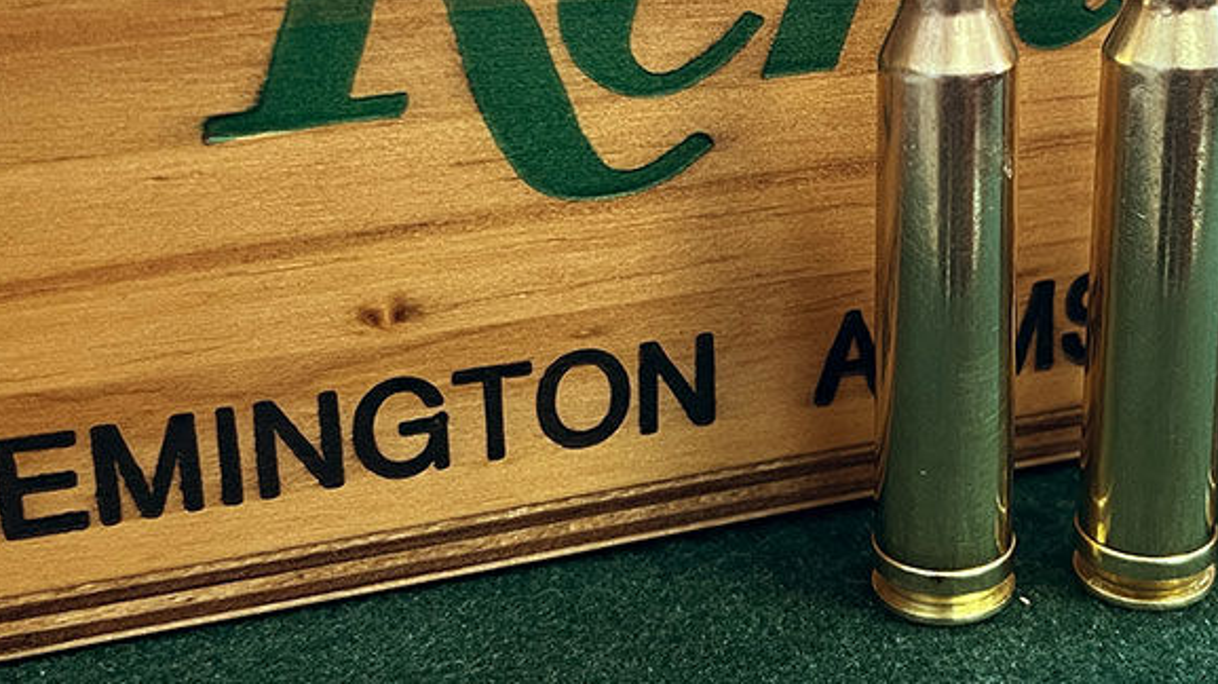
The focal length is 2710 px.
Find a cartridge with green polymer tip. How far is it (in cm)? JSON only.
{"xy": [1164, 224], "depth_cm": 25.1}
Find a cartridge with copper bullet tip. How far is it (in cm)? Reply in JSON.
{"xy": [946, 229], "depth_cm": 24.7}
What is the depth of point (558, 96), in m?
0.258
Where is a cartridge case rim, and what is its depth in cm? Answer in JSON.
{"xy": [1147, 573], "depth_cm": 26.2}
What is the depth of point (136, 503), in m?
0.257
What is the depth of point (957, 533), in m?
0.258
